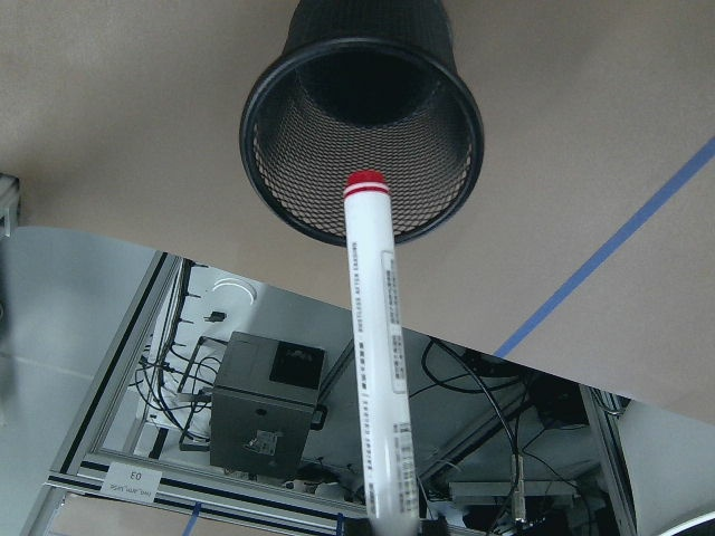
- What's the distance between pixel 475,299 and pixel 154,223 in cm?
- 23.5 centimeters
- Answer this for the image: pixel 31,338 closer to the camera than pixel 475,299? (Y/N)
- N
- Camera-to-pixel 358,151 range in cm?
- 27.4 centimeters
